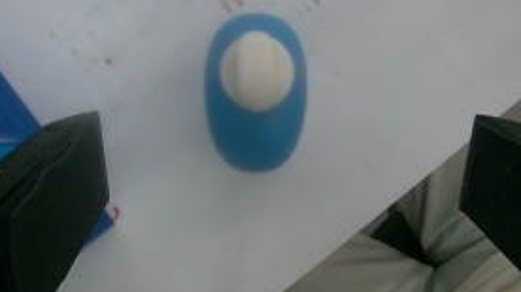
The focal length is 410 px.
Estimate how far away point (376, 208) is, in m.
0.362
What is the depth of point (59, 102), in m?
0.369
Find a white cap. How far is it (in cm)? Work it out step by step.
Location: (257, 70)
Edges: (231, 46), (281, 96)
Apparent span = √((281 - 231)² + (96 - 46)²) = 71 px
Real span ≈ 3.1 cm
Distance from the camera = focal length × real span / apparent span = 410 × 3.1 / 71 = 17.9 cm
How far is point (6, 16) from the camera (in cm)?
37.4
